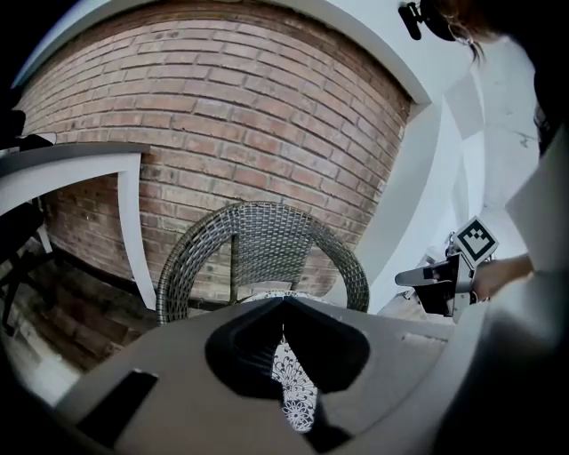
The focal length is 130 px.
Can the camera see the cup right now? No
Figure out whether the spot at pixel 374,241 or the spot at pixel 253,124 is nearer the camera. spot at pixel 253,124
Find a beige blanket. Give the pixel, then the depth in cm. Beige blanket not visible
Give the depth of the spot at pixel 160,265 relative to the camera. Give it in cm. Digits only. 45.8
